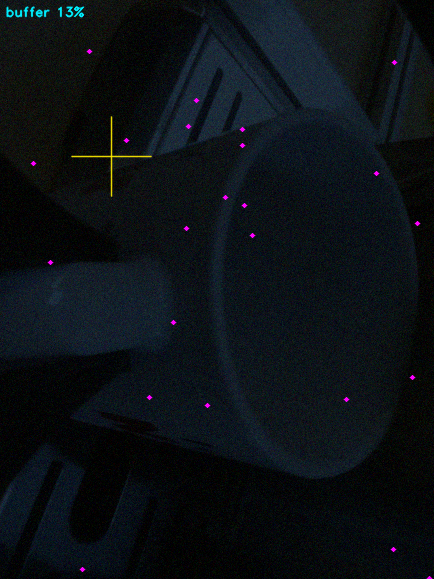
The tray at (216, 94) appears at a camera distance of 271 millimeters.
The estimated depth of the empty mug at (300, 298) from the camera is 181 millimeters.
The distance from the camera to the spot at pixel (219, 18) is 281 millimeters.
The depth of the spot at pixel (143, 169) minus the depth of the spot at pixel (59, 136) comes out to -128 millimeters.
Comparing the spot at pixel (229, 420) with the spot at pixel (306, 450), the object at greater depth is the spot at pixel (306, 450).
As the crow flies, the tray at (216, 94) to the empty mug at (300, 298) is 134 millimeters.
